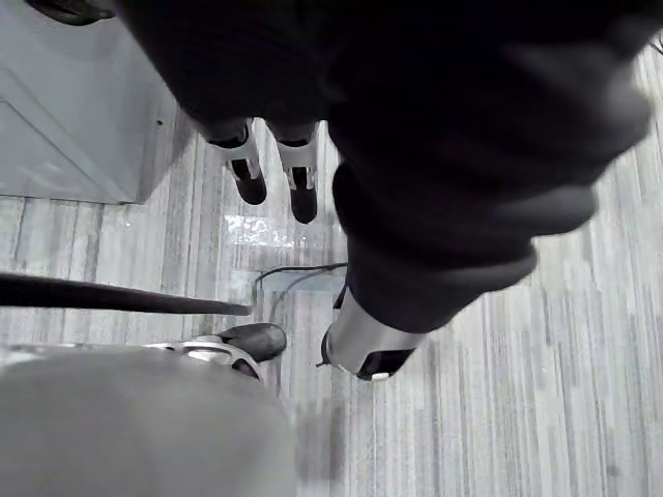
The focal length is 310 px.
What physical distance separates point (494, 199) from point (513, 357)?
805 millimetres

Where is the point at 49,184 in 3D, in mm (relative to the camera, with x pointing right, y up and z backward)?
(-524, 137, -565)

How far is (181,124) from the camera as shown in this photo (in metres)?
0.66

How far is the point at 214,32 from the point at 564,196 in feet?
0.27

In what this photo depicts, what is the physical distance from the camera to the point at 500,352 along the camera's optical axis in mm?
734

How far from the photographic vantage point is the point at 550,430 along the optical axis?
739 mm

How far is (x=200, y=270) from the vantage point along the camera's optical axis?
0.63 meters

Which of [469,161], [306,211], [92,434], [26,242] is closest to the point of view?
[469,161]

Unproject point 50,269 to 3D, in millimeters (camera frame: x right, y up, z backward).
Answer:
(-530, -17, -575)

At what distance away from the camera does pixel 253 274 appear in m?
0.65

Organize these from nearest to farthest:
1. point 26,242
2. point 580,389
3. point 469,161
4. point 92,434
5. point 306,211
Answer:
point 469,161, point 92,434, point 306,211, point 26,242, point 580,389

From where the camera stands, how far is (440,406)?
0.69 m

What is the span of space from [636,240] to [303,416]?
3.344 feet

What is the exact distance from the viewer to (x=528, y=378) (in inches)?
29.23

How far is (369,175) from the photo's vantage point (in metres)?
0.07

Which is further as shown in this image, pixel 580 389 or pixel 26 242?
pixel 580 389

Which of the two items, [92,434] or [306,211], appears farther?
[306,211]

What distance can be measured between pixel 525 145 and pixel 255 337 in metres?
0.57

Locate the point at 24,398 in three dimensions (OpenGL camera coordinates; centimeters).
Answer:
(-11.7, -5.1, -11.5)

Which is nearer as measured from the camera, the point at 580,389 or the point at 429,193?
the point at 429,193

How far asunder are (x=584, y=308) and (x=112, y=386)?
99.3cm

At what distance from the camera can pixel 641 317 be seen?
2.805ft

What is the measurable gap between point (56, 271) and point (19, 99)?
0.37 m
